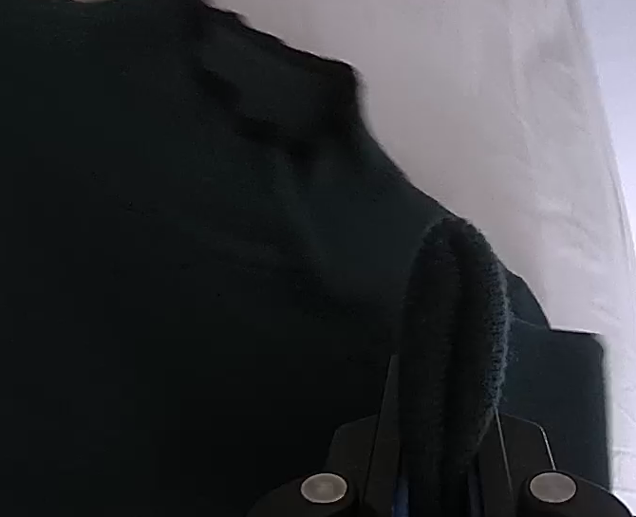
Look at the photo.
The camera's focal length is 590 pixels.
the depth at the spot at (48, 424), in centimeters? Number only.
17.3
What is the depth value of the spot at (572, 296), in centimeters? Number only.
56.2
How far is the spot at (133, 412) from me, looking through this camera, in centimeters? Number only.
19.6
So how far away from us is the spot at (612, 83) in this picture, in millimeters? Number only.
1460
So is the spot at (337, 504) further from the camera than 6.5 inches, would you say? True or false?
False.
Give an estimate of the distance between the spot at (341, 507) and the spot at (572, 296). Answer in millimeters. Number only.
550
